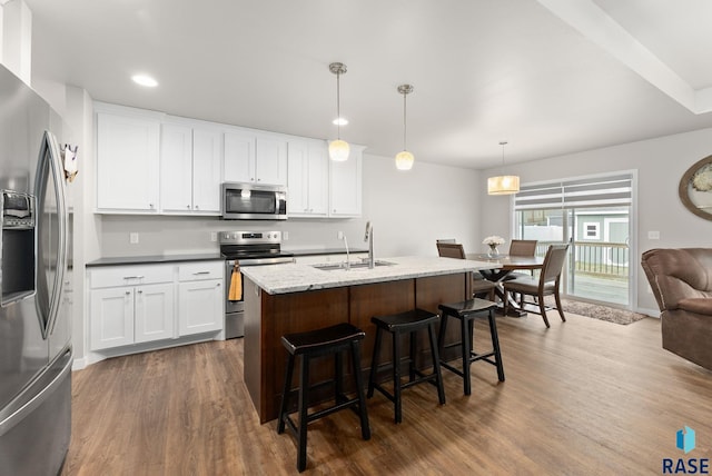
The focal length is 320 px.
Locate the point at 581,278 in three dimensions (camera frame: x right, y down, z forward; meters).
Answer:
(3.74, 0.67, 5.29)

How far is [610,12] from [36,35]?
3715 mm

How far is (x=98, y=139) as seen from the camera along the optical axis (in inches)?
120

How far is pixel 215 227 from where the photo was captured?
3975 millimetres

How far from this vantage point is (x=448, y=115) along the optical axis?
3.49 m

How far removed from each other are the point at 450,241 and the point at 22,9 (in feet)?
17.5

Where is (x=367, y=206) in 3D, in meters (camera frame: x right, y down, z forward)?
(0.19, -0.52, 5.25)

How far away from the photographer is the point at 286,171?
4.13m

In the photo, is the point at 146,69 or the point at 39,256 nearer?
the point at 39,256

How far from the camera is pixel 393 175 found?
5531mm

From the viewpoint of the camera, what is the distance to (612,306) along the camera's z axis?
4.75 meters

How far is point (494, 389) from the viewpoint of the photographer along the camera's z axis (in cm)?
237

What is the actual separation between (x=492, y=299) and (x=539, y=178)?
2.77 meters

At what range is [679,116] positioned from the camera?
11.3 ft

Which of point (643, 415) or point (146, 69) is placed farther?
point (146, 69)

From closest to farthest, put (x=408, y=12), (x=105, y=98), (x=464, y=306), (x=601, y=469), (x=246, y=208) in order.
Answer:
(x=601, y=469)
(x=408, y=12)
(x=464, y=306)
(x=105, y=98)
(x=246, y=208)

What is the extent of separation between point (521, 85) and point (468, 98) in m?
0.45

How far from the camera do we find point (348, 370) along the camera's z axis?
2.27 m

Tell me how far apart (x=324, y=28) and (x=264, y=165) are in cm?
221

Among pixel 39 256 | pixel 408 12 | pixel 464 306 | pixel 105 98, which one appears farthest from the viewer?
pixel 105 98

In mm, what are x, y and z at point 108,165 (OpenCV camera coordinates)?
(-2408, -709, 3104)

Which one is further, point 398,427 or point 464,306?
point 464,306

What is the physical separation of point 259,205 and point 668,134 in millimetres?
5317
